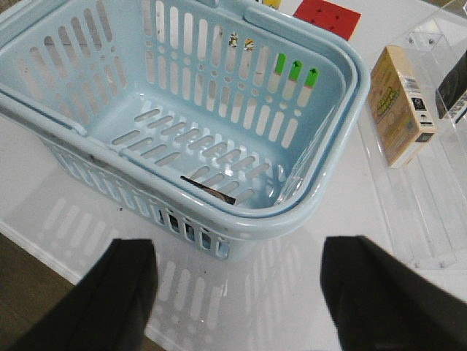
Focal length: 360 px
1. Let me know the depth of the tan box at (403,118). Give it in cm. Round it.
Close to 47 cm.
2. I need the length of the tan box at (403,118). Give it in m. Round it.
It's about 0.16 m long.
